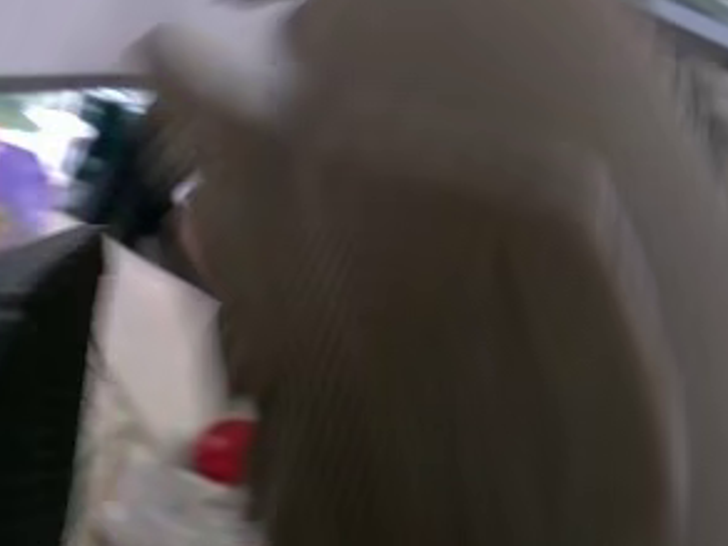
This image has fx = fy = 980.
Check which of point (342,375) and point (130,514) is farther from the camera.
point (130,514)
Is the camera more than 10 centimetres away from point (1,340)?
no
What's the z-distance of point (16,415) from the camera?
7.5 centimetres
